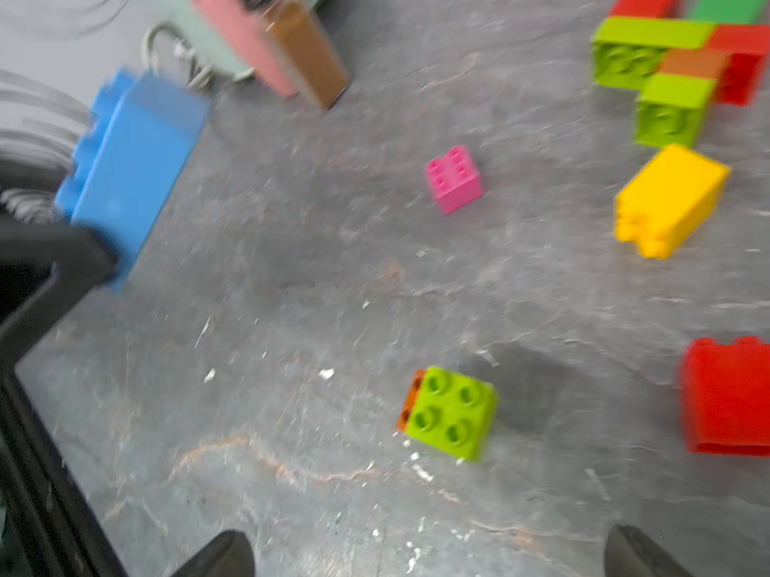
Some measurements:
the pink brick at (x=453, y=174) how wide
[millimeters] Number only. 34
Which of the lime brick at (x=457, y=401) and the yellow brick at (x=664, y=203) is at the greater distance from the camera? yellow brick
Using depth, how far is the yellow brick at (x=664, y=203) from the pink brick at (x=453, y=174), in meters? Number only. 0.13
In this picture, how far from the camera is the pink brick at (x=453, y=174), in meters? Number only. 0.28
